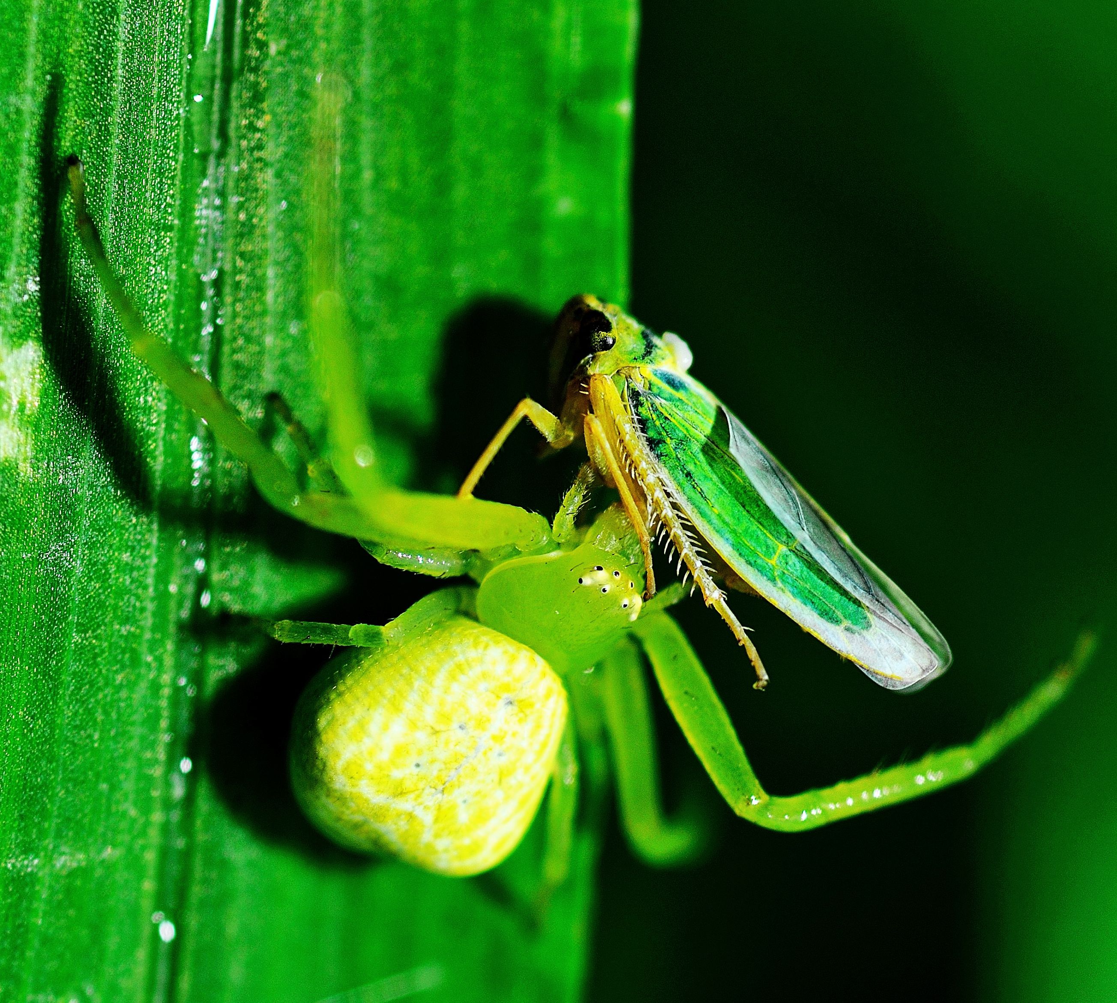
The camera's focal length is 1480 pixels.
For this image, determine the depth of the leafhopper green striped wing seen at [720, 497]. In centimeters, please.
1.6 centimeters

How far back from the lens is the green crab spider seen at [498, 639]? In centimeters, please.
1.6 centimeters

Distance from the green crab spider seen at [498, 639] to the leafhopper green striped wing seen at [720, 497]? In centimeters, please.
0.3 centimeters

